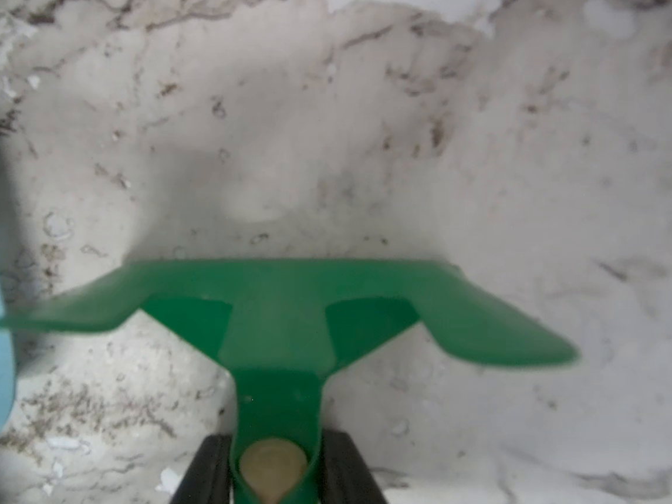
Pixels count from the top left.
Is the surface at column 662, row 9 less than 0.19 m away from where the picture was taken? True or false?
True.
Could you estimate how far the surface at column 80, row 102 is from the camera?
The surface at column 80, row 102 sits about 0.071 m away.
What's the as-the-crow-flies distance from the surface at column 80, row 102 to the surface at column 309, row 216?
Roughly 0.052 m in a straight line.
